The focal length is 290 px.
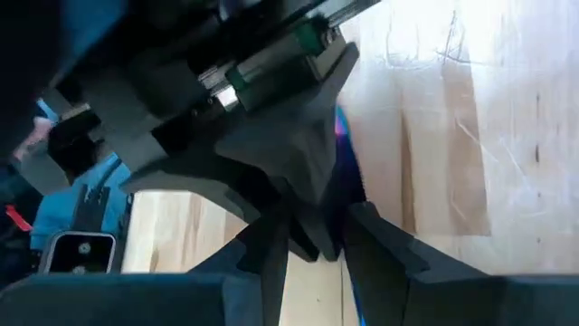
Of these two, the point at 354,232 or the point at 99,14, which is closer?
the point at 99,14

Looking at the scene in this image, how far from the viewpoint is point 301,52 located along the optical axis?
7.2 cm

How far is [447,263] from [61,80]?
0.095 metres

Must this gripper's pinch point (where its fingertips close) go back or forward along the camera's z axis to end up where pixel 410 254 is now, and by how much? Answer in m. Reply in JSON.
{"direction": "back", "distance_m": 0.044}

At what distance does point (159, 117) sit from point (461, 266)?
3.03 inches

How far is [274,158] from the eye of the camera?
7.9 centimetres

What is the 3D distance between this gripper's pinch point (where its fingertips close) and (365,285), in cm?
3.4

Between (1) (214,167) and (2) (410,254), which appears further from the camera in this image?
(1) (214,167)

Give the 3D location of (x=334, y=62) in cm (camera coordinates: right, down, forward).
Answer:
(1.3, -3.0, 8.6)

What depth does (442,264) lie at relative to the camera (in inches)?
2.41

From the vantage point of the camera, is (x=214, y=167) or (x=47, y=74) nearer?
(x=47, y=74)

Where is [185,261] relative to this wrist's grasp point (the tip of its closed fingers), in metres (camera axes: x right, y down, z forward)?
(-0.063, 0.030, 0.036)

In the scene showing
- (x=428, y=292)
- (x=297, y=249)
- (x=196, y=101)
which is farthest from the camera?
(x=297, y=249)

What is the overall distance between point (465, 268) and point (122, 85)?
8.5cm

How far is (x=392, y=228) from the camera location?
0.260 feet

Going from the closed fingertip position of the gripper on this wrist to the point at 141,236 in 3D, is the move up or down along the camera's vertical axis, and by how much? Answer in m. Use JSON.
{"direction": "down", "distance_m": 0.024}

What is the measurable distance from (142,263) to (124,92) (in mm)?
129

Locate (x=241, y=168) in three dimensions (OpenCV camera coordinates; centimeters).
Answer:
(-1.5, 0.2, 9.1)

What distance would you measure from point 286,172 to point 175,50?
4.2cm

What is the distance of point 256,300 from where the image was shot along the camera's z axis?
4.9cm

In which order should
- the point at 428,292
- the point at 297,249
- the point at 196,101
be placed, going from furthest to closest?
the point at 297,249, the point at 196,101, the point at 428,292

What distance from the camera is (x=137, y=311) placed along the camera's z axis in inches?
1.34

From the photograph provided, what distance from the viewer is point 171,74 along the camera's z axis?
7.0 cm

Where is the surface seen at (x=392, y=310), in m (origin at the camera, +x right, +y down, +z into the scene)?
(0.023, 0.033, 0.066)

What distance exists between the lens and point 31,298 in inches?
1.31

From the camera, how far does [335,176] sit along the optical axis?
0.094 m
